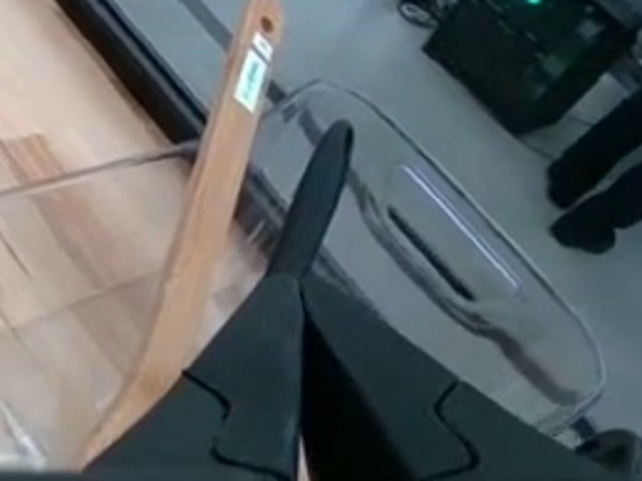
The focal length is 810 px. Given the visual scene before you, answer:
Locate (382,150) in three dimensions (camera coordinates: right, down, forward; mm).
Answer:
(27, -41, 371)

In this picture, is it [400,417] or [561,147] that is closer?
[400,417]

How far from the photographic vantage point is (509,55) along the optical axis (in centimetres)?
273.9

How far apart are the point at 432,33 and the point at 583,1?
1.677ft

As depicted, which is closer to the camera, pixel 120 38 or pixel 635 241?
pixel 120 38

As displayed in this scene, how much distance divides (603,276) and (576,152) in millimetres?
381

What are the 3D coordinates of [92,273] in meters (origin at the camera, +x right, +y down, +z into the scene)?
(-0.103, 0.015, 0.358)

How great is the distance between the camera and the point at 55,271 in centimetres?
34.7

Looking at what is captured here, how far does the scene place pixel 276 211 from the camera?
42.2 cm

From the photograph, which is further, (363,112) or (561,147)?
(561,147)

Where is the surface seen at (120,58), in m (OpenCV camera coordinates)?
(-0.116, -0.105, 0.451)

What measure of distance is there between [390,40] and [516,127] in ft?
1.681

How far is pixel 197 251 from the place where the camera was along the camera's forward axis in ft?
0.974

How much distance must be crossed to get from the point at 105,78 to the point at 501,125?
8.071 ft

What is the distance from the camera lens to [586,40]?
259.7 centimetres

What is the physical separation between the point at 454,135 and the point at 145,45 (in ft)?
7.057

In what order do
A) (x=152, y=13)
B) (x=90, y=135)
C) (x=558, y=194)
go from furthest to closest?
(x=558, y=194)
(x=152, y=13)
(x=90, y=135)

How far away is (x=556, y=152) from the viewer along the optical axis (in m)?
2.824

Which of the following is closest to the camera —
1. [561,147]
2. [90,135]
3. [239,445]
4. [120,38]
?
[239,445]

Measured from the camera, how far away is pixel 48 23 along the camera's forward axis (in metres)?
0.450

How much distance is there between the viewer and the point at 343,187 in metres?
0.352

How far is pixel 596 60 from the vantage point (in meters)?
2.598

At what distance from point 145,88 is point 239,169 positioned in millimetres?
155
